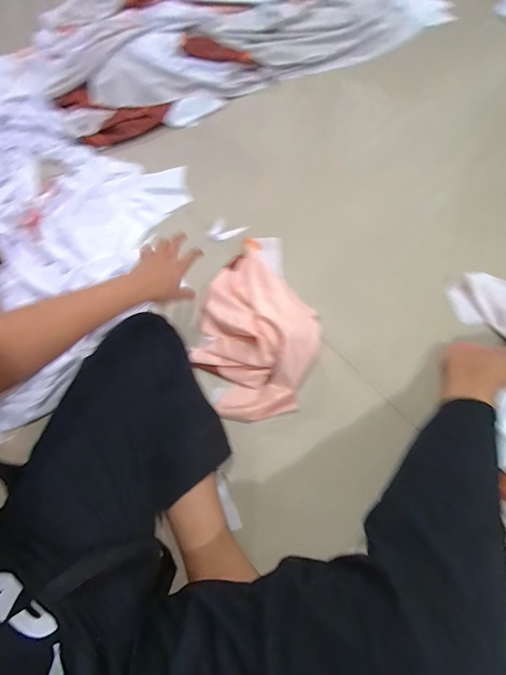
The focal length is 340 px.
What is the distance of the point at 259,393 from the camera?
0.611 m

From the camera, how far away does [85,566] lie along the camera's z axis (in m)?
0.367

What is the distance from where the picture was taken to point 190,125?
96.5cm

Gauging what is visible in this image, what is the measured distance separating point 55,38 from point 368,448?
1.431 metres

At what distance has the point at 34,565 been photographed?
1.261 feet

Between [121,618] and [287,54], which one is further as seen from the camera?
[287,54]

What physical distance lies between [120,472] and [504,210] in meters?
1.427

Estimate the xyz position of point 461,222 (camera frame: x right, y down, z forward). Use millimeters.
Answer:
(782, -433, 1284)

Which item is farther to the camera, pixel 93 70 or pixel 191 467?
pixel 93 70

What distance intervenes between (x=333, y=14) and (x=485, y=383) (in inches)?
48.68

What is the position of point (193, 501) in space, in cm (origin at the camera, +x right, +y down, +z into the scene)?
(-8.3, 23.0, 47.8)

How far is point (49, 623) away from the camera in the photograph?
0.280 meters

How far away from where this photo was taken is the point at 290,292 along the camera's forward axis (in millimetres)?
686

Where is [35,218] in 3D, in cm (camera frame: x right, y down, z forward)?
(-48.4, -26.4, 76.1)

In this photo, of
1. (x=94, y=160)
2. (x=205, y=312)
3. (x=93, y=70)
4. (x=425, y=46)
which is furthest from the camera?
(x=425, y=46)

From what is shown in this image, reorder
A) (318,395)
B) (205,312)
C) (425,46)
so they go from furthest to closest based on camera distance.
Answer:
1. (425,46)
2. (205,312)
3. (318,395)

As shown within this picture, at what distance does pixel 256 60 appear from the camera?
103.9 centimetres

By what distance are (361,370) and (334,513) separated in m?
0.237

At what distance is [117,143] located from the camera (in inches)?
36.63

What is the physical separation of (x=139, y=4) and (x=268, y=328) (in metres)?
1.134

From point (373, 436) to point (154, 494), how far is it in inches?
13.80

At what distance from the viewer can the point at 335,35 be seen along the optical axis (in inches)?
41.88
